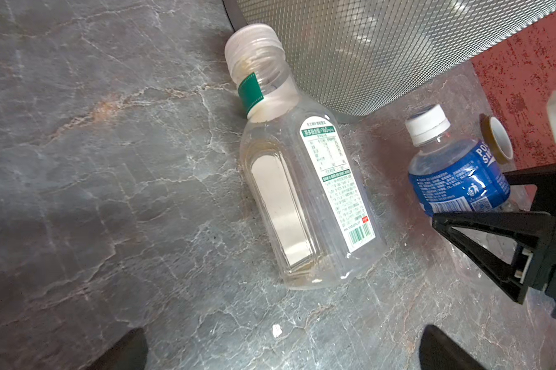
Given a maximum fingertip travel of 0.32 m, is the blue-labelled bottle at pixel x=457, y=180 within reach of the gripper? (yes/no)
yes
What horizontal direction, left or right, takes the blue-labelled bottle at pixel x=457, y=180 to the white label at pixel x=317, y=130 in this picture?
left
